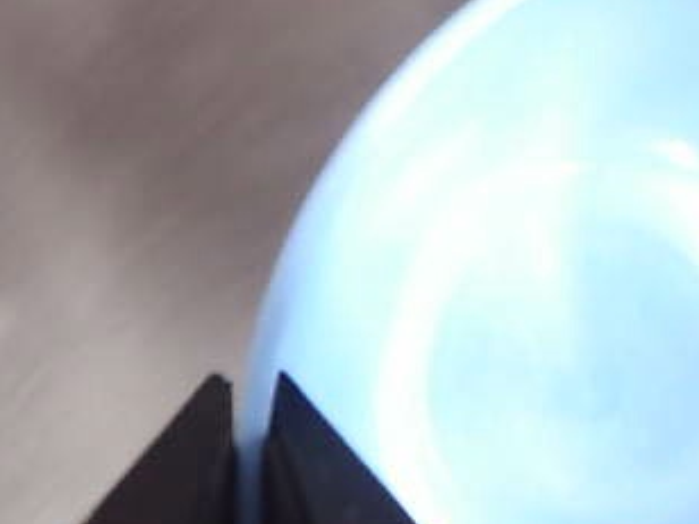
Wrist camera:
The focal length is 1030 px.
1. So how far is the spot at pixel (30, 450) from the spot at pixel (509, 323)? [inches]
5.5 inches.
2. Are the camera and the point located at (620, 318) separated by more than 10 inches? Reply YES or NO.
NO.
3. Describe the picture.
A dark two-fingered gripper is at the rim of a pale blue, round dish over a blurry brownish surface.
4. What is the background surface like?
It is a blurry, brownish-grey surface.
5. Distance, the point located at (620, 318) to the spot at pixel (511, 497)? [inches]
1.3 inches.
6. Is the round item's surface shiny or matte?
Shiny
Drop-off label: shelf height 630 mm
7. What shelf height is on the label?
The label gives a shelf height of 630 mm.
8. What distance is the spot at pixel (509, 323) from the camera at? [inches]
6.5 inches.
